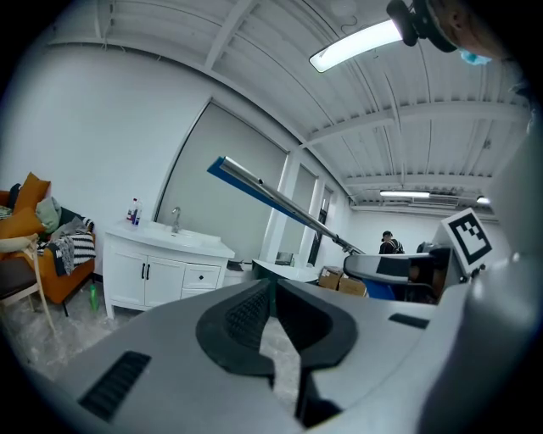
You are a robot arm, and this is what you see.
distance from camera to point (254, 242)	211 cm
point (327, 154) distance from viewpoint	258 cm
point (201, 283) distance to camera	97 cm
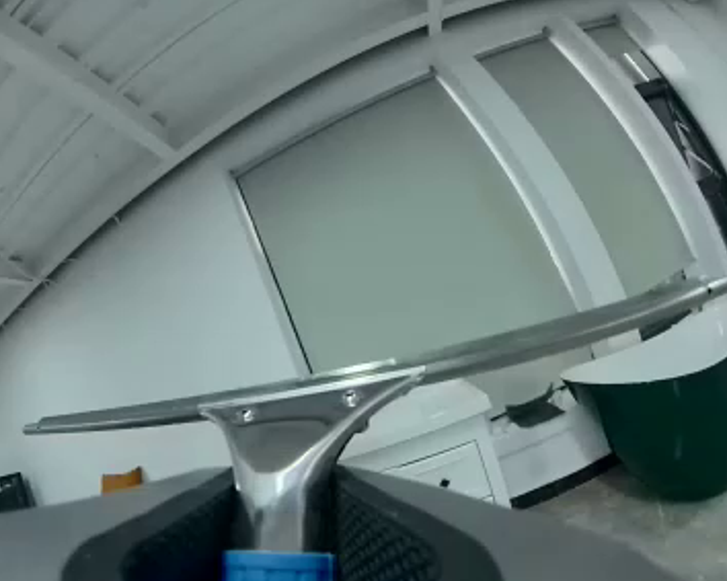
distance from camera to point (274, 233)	201 cm
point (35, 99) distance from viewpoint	99 cm
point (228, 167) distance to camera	204 cm
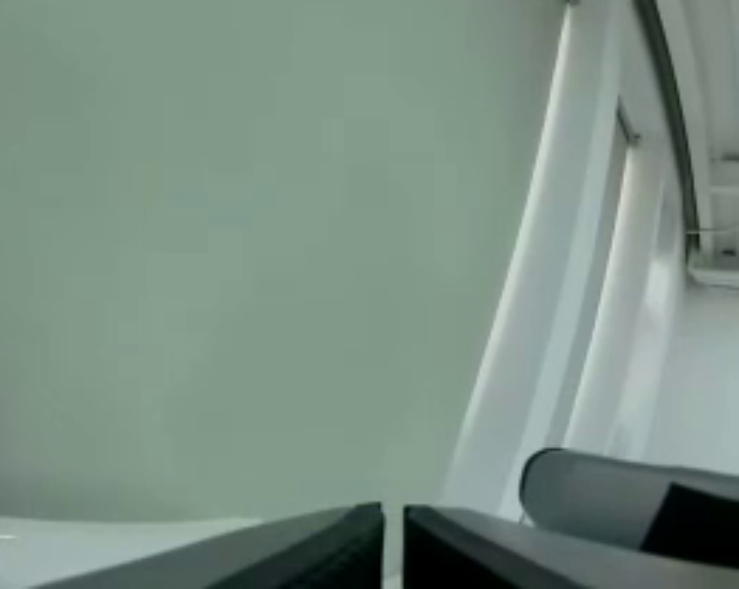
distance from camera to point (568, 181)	127 cm
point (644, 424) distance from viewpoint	285 cm
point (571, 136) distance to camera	130 cm
